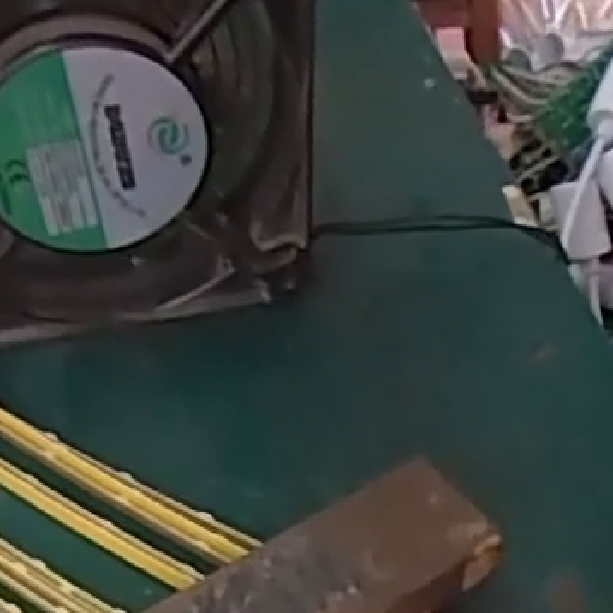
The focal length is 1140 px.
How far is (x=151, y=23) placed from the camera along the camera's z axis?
0.990ft

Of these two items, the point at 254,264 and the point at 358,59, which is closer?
the point at 254,264

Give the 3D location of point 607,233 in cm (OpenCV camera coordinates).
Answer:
(17.7, -4.3, 67.7)

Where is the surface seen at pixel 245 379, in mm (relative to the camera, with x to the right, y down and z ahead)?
(-17, 21, 325)

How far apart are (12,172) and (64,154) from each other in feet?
0.04

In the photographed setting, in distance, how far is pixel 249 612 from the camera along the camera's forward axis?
23.3 cm

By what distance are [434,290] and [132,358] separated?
0.10m

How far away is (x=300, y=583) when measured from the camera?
0.24m

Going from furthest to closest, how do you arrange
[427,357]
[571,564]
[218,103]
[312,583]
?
1. [218,103]
2. [427,357]
3. [571,564]
4. [312,583]

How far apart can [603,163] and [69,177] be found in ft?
1.45

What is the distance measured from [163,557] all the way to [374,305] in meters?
0.12

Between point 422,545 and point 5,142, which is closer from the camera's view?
point 422,545

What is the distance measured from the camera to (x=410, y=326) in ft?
1.14

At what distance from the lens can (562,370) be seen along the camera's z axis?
1.099ft

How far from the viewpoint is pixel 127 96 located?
29.2cm

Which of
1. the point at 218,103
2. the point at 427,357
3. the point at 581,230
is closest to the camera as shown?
the point at 427,357

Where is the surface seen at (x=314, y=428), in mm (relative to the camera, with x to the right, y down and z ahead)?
(2, 34, 313)

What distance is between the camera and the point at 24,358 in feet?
1.07

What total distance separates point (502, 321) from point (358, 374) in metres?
0.05

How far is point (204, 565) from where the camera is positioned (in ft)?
0.86

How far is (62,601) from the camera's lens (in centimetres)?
25.5

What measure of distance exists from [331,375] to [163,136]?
0.08m
